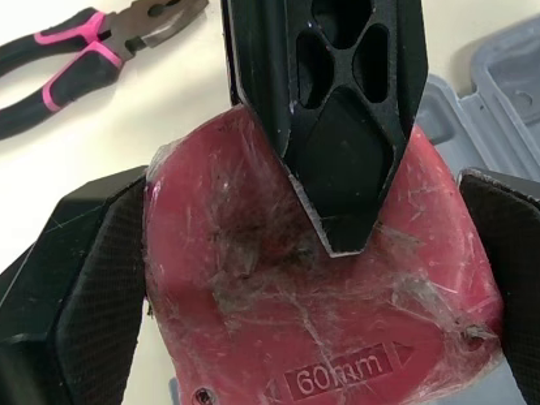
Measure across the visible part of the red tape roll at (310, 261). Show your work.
Physical size ≈ 5.4 cm
Edge pixels: (152, 310), (469, 212)
Apparent size = √((469 - 152)² + (310 - 212)²) = 332 px
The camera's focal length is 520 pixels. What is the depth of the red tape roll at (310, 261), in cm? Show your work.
Distance from the camera = focal length · physical size / apparent size = 520 · 5.4 / 332 = 8.5 cm
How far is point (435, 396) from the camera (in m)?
0.084
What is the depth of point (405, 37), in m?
0.074
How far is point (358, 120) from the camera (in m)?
0.074
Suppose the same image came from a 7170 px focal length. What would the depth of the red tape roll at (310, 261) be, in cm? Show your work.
Distance from the camera = focal length · physical size / apparent size = 7170 · 5.4 / 332 = 116.6 cm
